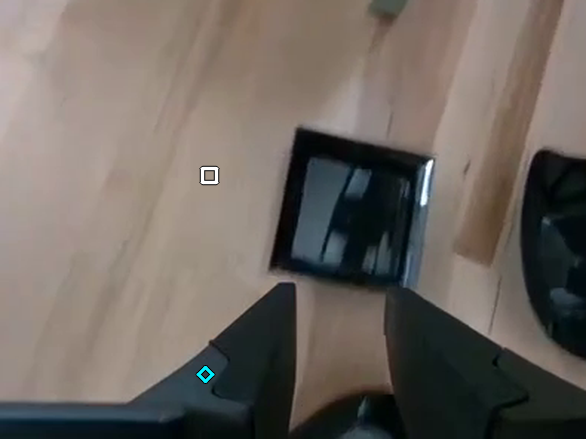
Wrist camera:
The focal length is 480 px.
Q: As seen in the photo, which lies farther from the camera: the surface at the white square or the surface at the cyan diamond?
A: the surface at the white square
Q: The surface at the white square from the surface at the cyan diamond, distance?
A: 16.0 cm
